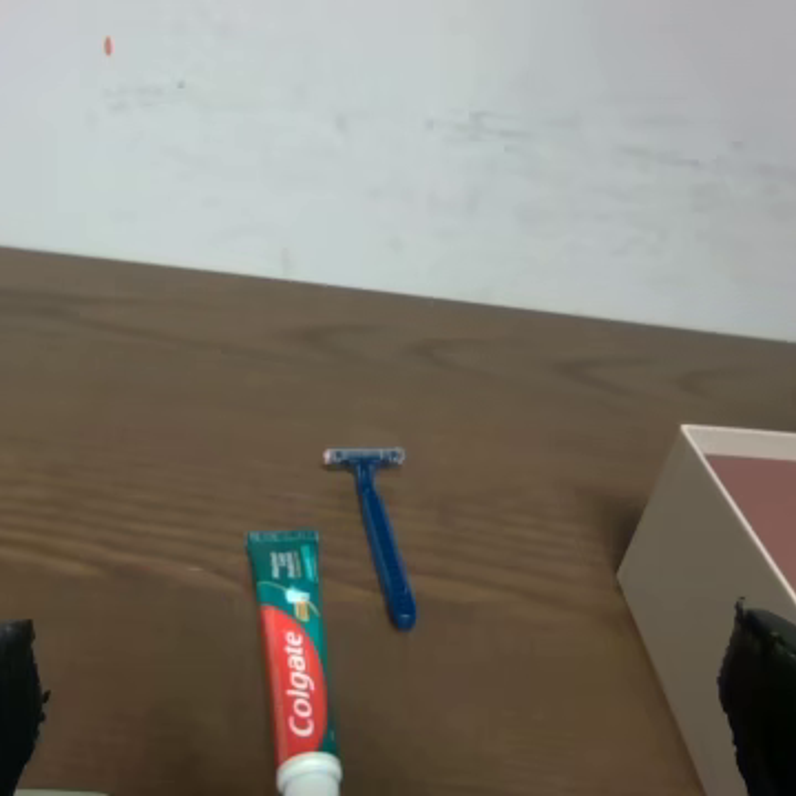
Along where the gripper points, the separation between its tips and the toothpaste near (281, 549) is 0.193 m.
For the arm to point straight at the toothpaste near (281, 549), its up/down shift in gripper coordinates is 0.133 m down.
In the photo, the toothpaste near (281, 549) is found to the left of the gripper.
